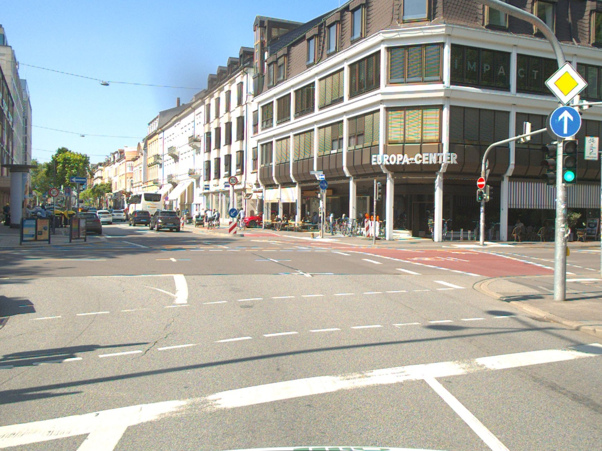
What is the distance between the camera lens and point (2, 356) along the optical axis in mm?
7015

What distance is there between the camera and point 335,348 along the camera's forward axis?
718 centimetres

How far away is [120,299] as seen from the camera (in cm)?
1105

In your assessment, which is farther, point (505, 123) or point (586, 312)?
point (505, 123)

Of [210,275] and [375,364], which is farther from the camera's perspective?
[210,275]

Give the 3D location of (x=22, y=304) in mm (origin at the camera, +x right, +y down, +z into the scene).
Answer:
(-4827, 1305, 10601)

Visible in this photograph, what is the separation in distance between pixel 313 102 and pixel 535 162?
16625 millimetres

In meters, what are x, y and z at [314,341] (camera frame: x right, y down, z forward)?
(0.17, 1.37, 7.52)

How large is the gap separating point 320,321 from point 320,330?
788 millimetres

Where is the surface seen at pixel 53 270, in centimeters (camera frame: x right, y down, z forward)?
(-626, 110, 1548)

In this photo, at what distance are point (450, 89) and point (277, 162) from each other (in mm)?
20666

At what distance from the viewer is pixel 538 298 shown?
11577mm

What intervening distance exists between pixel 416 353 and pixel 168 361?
9.15ft

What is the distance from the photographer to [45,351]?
7300 millimetres

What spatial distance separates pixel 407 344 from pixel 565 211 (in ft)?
111

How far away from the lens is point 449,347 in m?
7.44

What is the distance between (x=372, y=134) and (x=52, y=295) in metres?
27.2

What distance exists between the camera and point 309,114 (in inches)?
1759

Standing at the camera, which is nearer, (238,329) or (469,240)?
(238,329)

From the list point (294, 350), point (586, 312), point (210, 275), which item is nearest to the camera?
point (294, 350)

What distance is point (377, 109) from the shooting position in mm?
35586

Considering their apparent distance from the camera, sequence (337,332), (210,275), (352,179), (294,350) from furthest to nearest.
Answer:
(352,179) > (210,275) > (337,332) > (294,350)

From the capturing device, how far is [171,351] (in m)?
7.18
